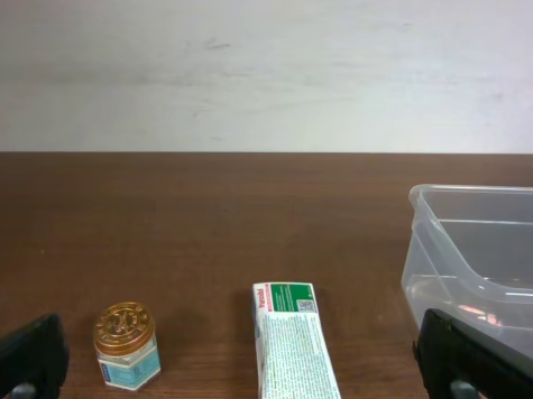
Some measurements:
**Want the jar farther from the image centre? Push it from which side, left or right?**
right

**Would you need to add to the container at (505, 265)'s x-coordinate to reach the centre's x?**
no

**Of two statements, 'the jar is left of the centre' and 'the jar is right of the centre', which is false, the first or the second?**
the second

